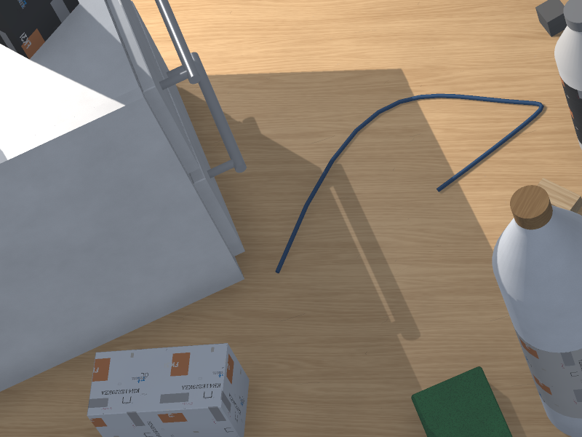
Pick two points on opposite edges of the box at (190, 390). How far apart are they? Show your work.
True size ≈ 14.3 cm
Edge pixels: (90, 390), (247, 390)
Size in the image = 247 − 90 = 157 px
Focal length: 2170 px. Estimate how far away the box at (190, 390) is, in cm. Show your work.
Depth = focal length × true size ÷ size in the image = 2170 × 14.3 ÷ 157 = 197.6 cm
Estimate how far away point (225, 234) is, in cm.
202.1
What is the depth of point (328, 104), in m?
2.14
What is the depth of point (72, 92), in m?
1.84
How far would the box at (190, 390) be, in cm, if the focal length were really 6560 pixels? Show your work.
Depth = focal length × true size ÷ size in the image = 6560 × 14.3 ÷ 157 = 597.5 cm
